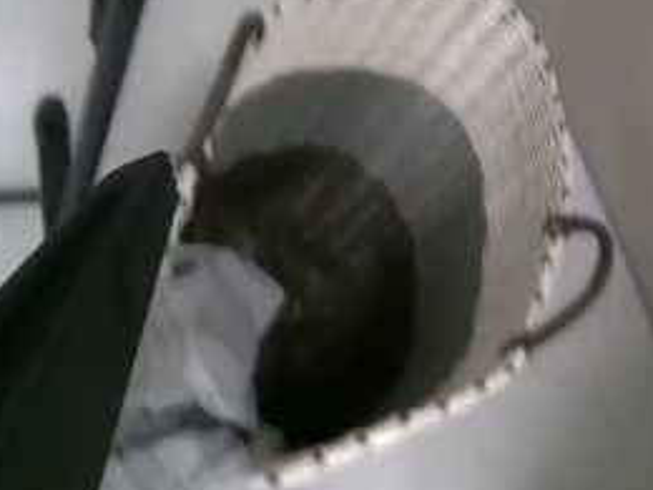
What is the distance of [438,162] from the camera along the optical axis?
0.991 metres

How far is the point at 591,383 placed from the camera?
48.84 inches

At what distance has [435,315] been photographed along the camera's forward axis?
0.961 m

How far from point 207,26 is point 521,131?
0.553 metres

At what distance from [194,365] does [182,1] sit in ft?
2.666

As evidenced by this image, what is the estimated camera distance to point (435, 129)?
3.200ft

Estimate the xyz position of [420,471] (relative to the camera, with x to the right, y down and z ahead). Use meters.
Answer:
(0.128, 0.302, 1.093)

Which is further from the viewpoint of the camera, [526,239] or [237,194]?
[237,194]

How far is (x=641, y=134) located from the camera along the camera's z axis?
4.350 ft

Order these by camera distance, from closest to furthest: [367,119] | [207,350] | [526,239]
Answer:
[207,350] → [526,239] → [367,119]

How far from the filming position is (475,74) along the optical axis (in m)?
0.894

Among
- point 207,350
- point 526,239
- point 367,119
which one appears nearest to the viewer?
point 207,350

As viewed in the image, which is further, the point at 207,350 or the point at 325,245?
the point at 325,245

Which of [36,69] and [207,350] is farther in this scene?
[36,69]

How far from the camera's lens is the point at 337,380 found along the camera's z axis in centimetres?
105.0

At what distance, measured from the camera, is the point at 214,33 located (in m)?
1.200

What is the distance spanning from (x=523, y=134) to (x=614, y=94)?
23.93 inches

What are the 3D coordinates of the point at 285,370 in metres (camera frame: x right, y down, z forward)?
(-0.051, 0.160, 1.058)

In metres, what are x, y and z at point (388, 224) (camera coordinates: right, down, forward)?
(0.083, -0.027, 1.068)

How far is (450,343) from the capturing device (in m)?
0.857

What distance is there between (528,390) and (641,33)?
633mm

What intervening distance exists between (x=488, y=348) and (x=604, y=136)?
0.826 metres

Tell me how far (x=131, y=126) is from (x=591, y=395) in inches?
30.98
